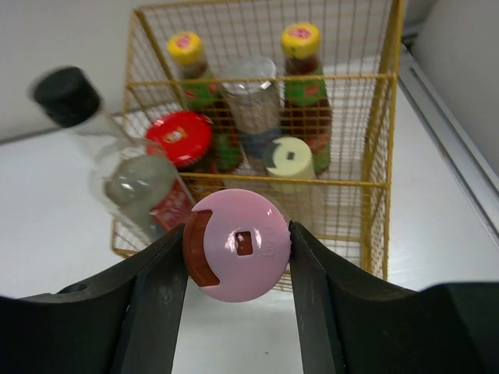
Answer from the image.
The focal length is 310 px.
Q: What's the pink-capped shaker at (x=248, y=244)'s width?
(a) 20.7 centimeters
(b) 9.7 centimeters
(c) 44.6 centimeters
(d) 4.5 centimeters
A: d
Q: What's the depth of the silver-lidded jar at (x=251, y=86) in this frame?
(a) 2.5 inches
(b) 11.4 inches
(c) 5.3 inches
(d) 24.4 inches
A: b
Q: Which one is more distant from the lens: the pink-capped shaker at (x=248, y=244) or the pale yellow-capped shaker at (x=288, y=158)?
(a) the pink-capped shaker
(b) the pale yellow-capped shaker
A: b
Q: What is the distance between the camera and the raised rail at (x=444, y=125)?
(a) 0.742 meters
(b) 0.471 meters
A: b
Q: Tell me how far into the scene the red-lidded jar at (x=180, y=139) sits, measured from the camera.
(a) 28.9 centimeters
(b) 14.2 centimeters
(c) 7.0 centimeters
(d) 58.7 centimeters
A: a
